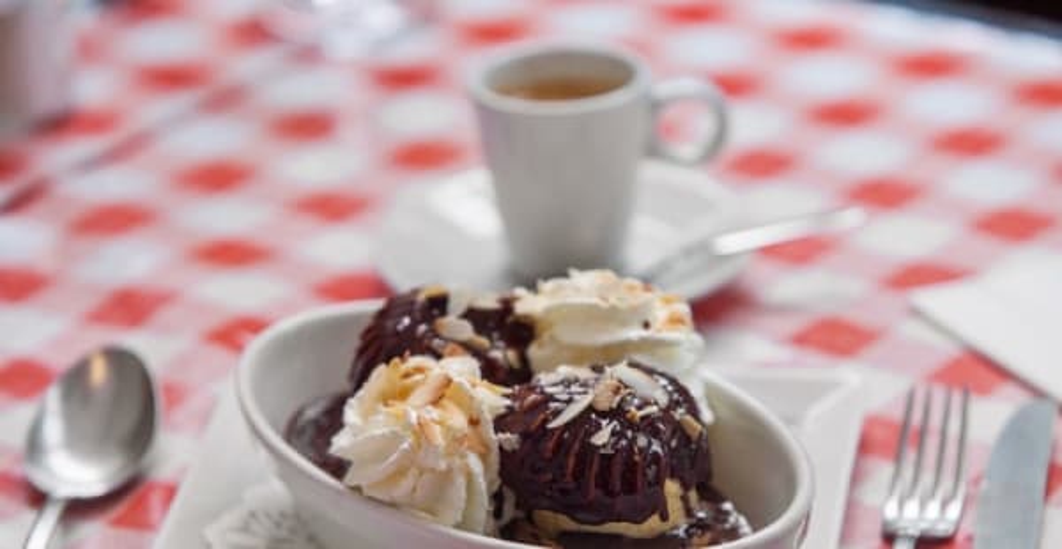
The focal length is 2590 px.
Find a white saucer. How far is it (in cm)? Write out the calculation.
Position in the image: (480, 254)
Edges: (381, 239), (746, 222)
Span in the image = √((746 − 381)² + (239 − 222)²) = 365 px
True span ≈ 12.0 cm
Depth = focal length × true span ÷ span in the image = 2590 × 12.0 ÷ 365 = 85.2 cm
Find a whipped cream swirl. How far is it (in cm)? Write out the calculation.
Position in the image: (607, 323)
Edges: (515, 310), (700, 335)
Span in the image = √((700 − 515)² + (335 − 310)²) = 187 px
True span ≈ 4.8 cm
Depth = focal length × true span ÷ span in the image = 2590 × 4.8 ÷ 187 = 66.5 cm
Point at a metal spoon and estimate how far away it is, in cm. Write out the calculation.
Position in the image: (754, 238)
Edges: (636, 273), (864, 211)
Span in the image = √((864 − 636)² + (273 − 211)²) = 236 px
True span ≈ 7.6 cm
Depth = focal length × true span ÷ span in the image = 2590 × 7.6 ÷ 236 = 83.4 cm
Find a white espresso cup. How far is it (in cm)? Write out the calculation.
Position in the image: (576, 147)
Edges: (515, 273), (622, 50)
Span in the image = √((622 − 515)² + (273 − 50)²) = 247 px
True span ≈ 7.8 cm
Depth = focal length × true span ÷ span in the image = 2590 × 7.8 ÷ 247 = 81.8 cm
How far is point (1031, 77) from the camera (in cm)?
94.7
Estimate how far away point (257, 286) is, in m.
0.83
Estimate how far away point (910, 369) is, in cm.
77.0
